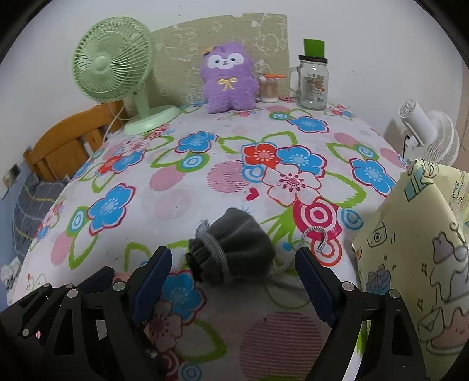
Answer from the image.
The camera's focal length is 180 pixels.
Q: What is the position of the grey drawstring pouch in millimeters, measured from the camera along the axes x right, y down, z forward?
A: (-2, 31, 114)
Q: Assuming the axes x right, y down, z forward, what is the location of the green desk fan in millimeters relative to the camera?
A: (-260, -272, 239)
Q: What is the position of the purple plush toy in millimeters, measured from the camera along the axes x right, y down, z forward?
A: (-6, -266, 366)
